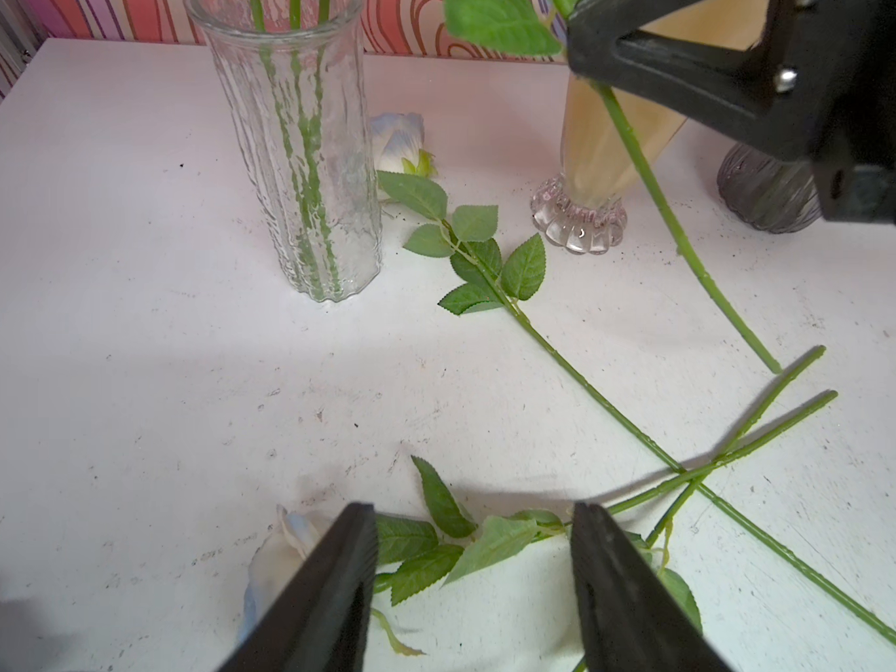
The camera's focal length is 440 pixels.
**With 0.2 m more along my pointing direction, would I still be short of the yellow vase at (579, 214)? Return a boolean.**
true

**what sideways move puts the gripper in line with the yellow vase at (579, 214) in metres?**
0.097 m to the right

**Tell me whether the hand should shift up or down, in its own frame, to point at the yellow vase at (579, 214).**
down

